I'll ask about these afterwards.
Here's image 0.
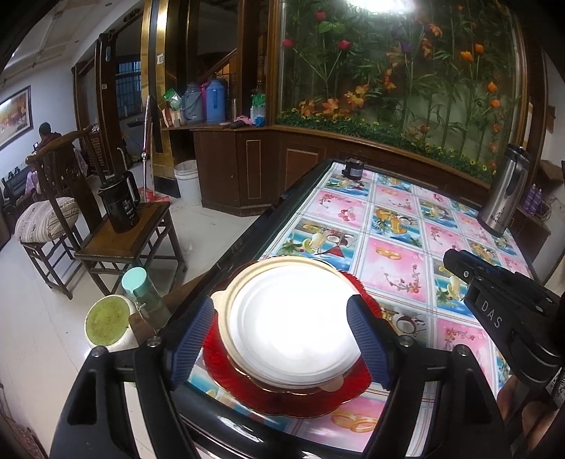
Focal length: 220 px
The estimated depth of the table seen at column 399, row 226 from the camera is 43.8 cm.
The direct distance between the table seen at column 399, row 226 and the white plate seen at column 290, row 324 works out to 37.4 cm.
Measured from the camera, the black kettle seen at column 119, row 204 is 73.6 cm away.
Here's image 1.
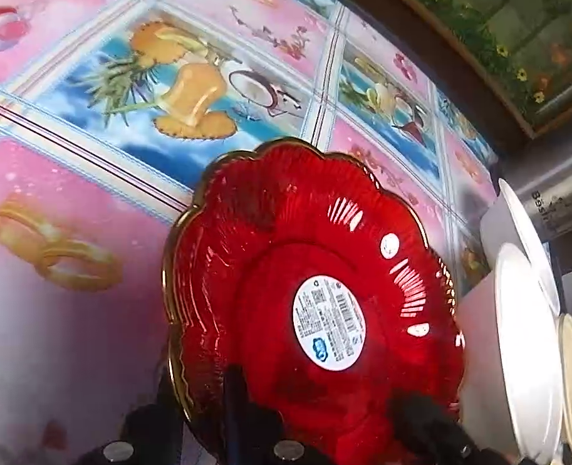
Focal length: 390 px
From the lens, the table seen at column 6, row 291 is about 10.0 cm away.
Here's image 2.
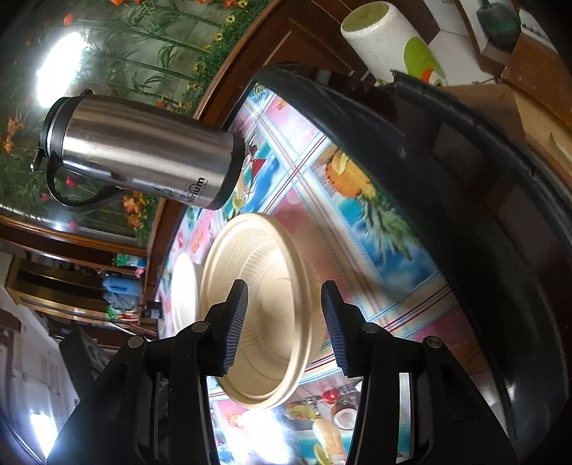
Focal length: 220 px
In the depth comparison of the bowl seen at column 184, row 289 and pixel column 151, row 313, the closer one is the bowl seen at column 184, row 289.
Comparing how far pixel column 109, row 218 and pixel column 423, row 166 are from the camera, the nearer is pixel column 423, row 166.
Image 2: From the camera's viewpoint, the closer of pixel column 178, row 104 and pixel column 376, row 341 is pixel column 376, row 341.
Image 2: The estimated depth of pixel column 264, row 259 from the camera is 20.7 cm.
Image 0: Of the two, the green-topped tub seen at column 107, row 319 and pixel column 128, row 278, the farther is the green-topped tub seen at column 107, row 319.
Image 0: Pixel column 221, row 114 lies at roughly 138.3 cm from the camera.
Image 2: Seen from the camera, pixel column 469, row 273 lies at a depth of 8.3 cm.
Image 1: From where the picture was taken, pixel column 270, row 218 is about 15.8 cm away.
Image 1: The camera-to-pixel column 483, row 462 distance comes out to 11.5 cm.
